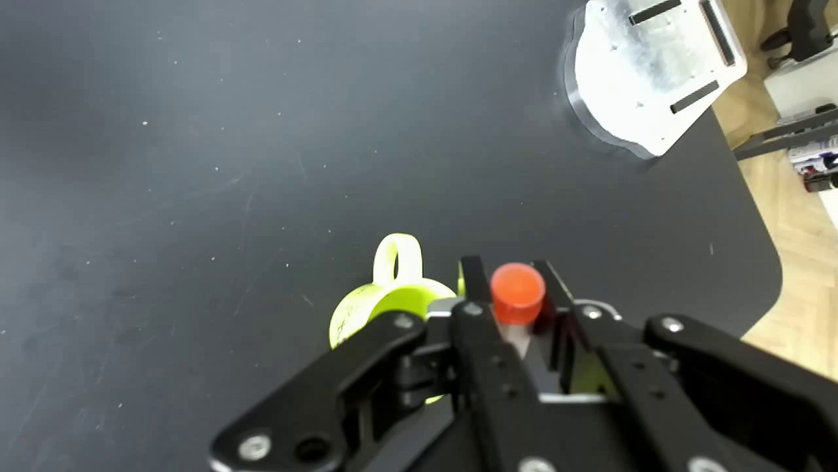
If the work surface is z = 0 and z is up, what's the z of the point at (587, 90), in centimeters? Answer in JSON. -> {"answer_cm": 1.9}
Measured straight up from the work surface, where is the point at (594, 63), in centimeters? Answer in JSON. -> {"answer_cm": 1.9}
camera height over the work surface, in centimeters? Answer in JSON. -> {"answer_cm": 40.8}
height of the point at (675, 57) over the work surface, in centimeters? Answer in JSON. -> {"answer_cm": 2.0}
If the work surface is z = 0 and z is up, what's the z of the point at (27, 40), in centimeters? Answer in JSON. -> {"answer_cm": 0.0}
